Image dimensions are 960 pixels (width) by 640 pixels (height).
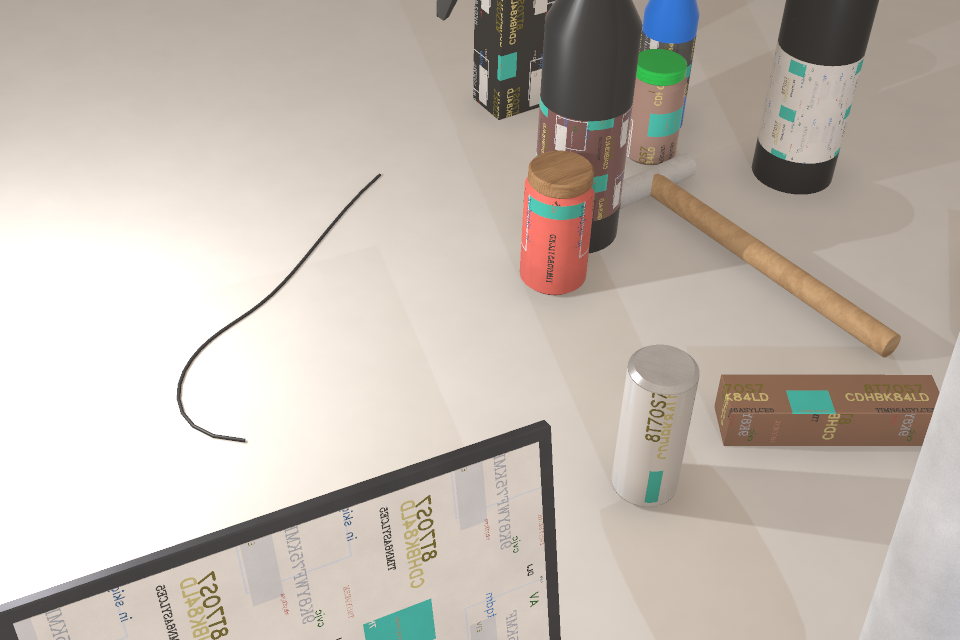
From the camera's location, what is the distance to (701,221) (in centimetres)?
120.6

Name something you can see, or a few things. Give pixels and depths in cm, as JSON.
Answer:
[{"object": "box", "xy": [825, 409], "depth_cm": 97.4}, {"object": "hammer", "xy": [755, 251], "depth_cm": 116.2}]

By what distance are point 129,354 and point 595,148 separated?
0.467 m

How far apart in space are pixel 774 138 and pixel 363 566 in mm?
746

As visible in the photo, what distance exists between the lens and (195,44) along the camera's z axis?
149.6cm

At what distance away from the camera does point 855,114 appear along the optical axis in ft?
4.607

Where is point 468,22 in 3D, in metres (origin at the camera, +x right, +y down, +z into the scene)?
(-0.015, -0.392, 1.557)

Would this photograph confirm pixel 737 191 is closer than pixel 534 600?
No

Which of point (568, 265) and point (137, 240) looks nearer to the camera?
point (568, 265)

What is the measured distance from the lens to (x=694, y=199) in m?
1.221

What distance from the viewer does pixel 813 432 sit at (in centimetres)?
98.6

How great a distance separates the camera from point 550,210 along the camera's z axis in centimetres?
106.8

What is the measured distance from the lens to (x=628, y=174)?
51.11 inches

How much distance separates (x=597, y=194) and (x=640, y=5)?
0.564 m

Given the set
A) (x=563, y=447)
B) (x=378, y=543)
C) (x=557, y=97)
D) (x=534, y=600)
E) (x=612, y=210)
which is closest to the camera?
(x=378, y=543)

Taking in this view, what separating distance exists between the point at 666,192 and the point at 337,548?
2.193 feet

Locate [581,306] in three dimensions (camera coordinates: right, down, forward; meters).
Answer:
(0.097, -0.013, 1.128)

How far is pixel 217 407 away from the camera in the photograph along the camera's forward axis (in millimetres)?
1016
